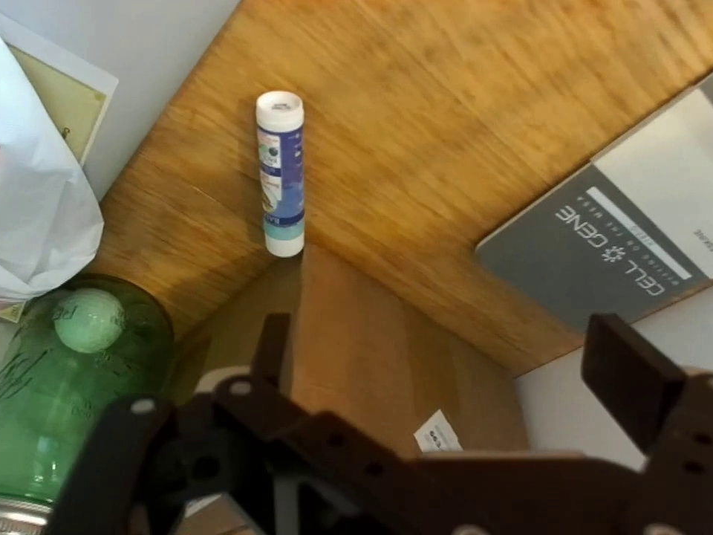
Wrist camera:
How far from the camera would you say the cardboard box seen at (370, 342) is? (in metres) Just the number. 0.308
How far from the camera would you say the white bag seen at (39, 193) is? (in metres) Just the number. 0.258
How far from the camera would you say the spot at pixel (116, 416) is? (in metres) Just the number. 0.103
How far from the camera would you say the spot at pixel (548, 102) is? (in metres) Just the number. 0.272
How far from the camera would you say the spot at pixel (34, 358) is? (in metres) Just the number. 0.310
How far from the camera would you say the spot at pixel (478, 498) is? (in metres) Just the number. 0.087
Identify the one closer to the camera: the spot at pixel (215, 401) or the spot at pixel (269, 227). spot at pixel (215, 401)
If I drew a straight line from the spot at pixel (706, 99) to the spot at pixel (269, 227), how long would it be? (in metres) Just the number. 0.225
